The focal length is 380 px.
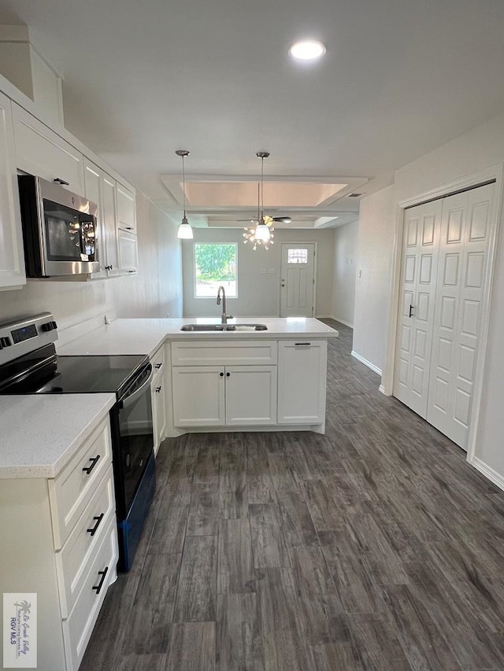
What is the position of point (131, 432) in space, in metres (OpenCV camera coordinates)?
(-0.60, 0.48, 1.90)

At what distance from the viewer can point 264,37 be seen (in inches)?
67.2

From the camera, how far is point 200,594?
171 centimetres

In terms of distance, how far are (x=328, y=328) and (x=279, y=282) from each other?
674 cm

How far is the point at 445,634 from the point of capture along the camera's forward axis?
1.52 m

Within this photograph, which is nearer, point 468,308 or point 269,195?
point 468,308

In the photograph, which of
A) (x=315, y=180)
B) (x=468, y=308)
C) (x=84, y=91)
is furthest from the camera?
(x=315, y=180)

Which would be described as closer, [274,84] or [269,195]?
[274,84]

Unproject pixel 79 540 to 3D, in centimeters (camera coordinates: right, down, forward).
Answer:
(-60, 71, 132)

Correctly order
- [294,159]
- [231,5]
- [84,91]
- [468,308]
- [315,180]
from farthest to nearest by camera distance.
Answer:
[315,180] > [294,159] > [468,308] > [84,91] > [231,5]

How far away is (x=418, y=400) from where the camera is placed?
3.72m

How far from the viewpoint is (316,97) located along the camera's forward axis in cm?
231

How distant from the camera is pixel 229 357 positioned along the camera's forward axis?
3.09 m

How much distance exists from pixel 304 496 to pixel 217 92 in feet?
8.27

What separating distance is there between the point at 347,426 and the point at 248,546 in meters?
1.73

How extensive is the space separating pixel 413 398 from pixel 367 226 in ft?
8.61

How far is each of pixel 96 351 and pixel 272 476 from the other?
145 centimetres

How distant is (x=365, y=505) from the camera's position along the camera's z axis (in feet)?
7.67

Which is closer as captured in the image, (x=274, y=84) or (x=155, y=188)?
(x=274, y=84)

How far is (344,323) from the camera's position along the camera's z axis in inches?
363

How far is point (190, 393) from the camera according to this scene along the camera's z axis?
3131mm

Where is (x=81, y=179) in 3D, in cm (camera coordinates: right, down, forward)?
(-95, -87, 212)

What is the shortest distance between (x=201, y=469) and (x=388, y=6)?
2720 mm
